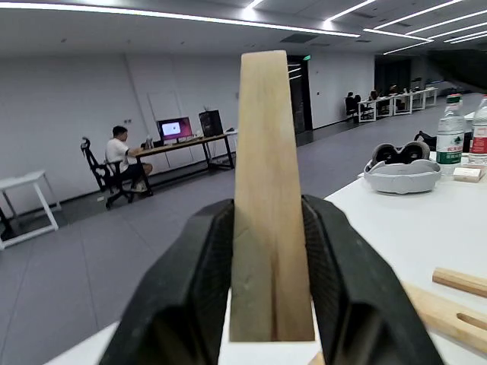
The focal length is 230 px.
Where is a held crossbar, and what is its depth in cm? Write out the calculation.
Pixel: (266, 137)
Edge pixels: (272, 51), (272, 341)
Span in pixels = 341 − 51 = 290 px
Actual span ≈ 13.6 cm
Distance = focal length × actual span ÷ span in pixels = 230 × 13.6 ÷ 290 = 10.8 cm
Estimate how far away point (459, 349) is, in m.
0.238
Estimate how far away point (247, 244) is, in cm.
8.7
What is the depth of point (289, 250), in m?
0.086
